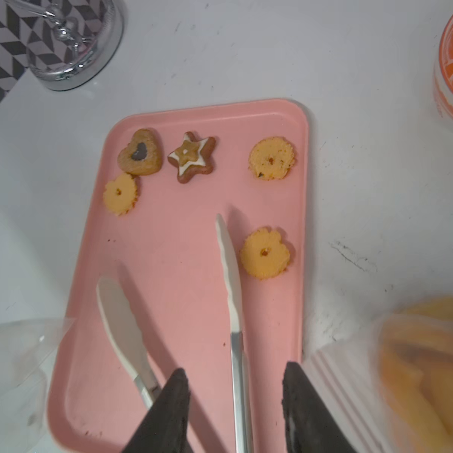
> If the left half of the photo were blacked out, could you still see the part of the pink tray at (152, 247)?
no
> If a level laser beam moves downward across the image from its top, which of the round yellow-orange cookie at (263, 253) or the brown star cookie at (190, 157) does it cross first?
the brown star cookie
